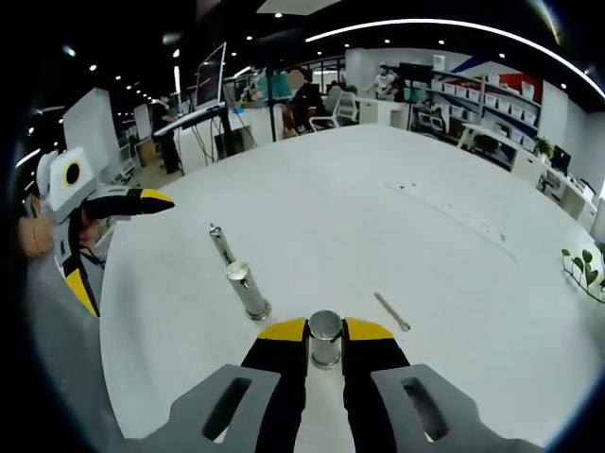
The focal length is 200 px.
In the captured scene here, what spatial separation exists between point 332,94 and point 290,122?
0.65 metres

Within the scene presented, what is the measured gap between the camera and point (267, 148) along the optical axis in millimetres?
599

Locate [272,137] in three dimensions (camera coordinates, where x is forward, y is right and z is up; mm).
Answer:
(1795, -417, 922)

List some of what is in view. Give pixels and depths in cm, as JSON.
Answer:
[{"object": "cotter pin", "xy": [391, 311], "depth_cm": 17.6}]

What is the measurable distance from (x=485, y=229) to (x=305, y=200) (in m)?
0.33

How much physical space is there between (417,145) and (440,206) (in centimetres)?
43.2

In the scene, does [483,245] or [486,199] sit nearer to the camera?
[483,245]

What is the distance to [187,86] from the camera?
3.01m

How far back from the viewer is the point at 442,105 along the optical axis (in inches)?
133.28

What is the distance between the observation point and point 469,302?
168 millimetres

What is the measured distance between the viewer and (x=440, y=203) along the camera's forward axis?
1.052 ft

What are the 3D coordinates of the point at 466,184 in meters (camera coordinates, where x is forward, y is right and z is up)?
(0.389, 0.379, 0.116)

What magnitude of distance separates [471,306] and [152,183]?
4.05 meters

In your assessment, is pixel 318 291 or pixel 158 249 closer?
pixel 318 291

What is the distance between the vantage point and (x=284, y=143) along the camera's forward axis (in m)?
0.62

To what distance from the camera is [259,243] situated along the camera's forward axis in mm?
261

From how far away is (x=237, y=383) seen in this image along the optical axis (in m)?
0.05

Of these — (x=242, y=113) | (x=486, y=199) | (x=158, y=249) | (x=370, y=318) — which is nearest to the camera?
(x=370, y=318)
